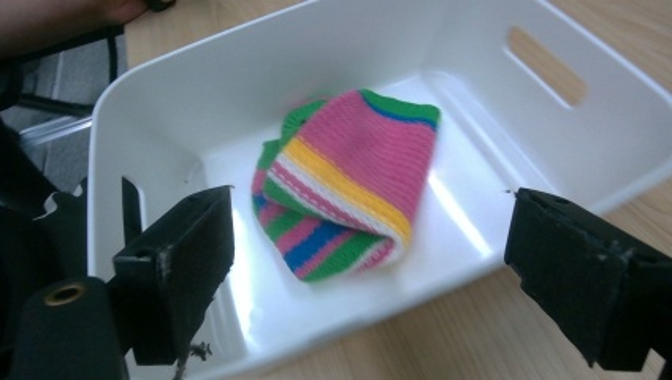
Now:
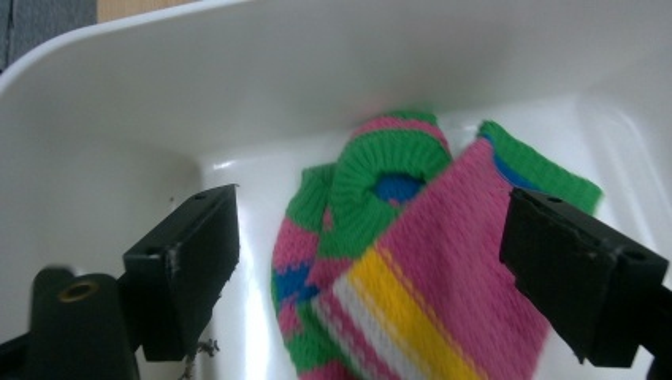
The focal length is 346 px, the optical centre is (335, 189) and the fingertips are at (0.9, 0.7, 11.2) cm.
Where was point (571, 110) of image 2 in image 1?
[417, 78]
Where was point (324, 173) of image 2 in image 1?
[276, 142]
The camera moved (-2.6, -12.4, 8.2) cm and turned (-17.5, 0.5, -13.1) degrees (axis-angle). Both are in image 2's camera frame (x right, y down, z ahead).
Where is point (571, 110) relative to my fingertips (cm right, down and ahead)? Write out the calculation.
Match in image 1: (417, 78)
Lens distortion: small
With the camera's turn undone = (417, 78) rotated by (17.5, -0.5, 13.1) degrees = (466, -28)
Parallax in y = -28 - 110 = -138 px
Pixels from centre = -28 - 189 = -217 px
Depth = (focal length · move down - pixels from centre · move ahead) / parallax = (346 · (-12.4) - (-217) · 8.2) / (-138) = (-4290.4 - (-1779.4)) / (-138) = -2511 / (-138) = 18.2 cm
Right of the camera ≈ 12.6 cm
Down from the camera ≈ -4.2 cm
From the fingertips = (right, down, depth) - fingertips = (12.6, -4.2, 18.2) - (0.9, 0.7, 11.2) = (11.7, -4.9, 7.0) cm
Is that point where the fingertips would close? no
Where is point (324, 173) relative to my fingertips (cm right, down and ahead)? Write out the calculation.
Match in image 1: (276, 142)
Lens distortion: small
With the camera's turn undone = (276, 142) rotated by (17.5, -0.5, 13.1) degrees = (293, 12)
Parallax in y = 12 - 173 = -161 px
Pixels from centre = 12 - 189 = -177 px
Depth = (focal length · move down - pixels from centre · move ahead) / parallax = (346 · (-12.4) - (-177) · 8.2) / (-161) = (-4290.4 - (-1451.4)) / (-161) = -2839 / (-161) = 17.6 cm
Right of the camera = (x - centre x) · depth / focal length = (324 - 335) · 17.6 / 346 = -0.6 cm
Down from the camera = (y - centre y) · depth / focal length = (173 - 189) · 17.6 / 346 = -0.8 cm
From the fingertips = (right, down, depth) - fingertips = (-0.6, -0.8, 17.6) - (0.9, 0.7, 11.2) = (-1.5, -1.5, 6.4) cm
Is that point where the fingertips would close? no
